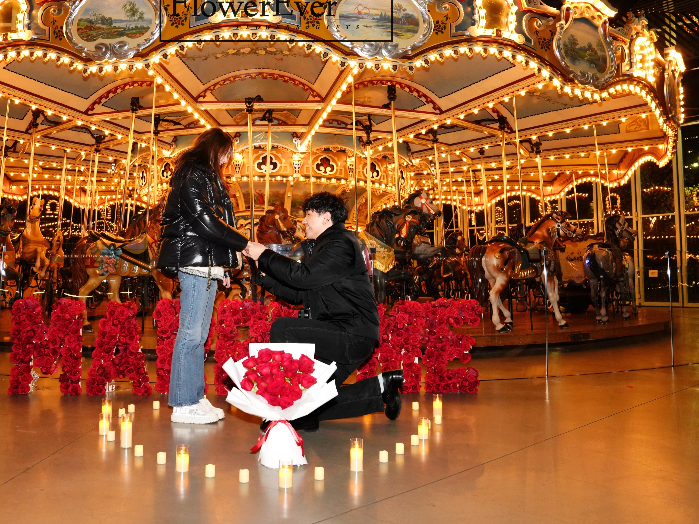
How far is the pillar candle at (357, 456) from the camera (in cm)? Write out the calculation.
Edges: (357, 437), (356, 471)
Actual span ≈ 15.2 cm
Span in the image = sqrt((357 - 356)^2 + (471 - 437)^2) = 34 px
Focal length ≈ 620 px
Depth = focal length * actual span / span in the image = 620 * 15.2 / 34 = 277.2 cm
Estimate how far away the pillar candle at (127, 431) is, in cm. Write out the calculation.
Edges: (126, 413), (125, 448)
Actual span ≈ 17.7 cm
Span in the image = sqrt((126 - 125)^2 + (448 - 413)^2) = 35 px
Depth = focal length * actual span / span in the image = 620 * 17.7 / 35 = 313.5 cm
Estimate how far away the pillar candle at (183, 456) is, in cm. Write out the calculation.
Edges: (182, 444), (182, 472)
Actual span ≈ 12.8 cm
Span in the image = 472 - 444 = 28 px
Depth = focal length * actual span / span in the image = 620 * 12.8 / 28 = 283.4 cm
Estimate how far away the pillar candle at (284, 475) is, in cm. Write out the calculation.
Edges: (285, 458), (285, 488)
Actual span ≈ 12.2 cm
Span in the image = 488 - 458 = 30 px
Depth = focal length * actual span / span in the image = 620 * 12.2 / 30 = 252.1 cm
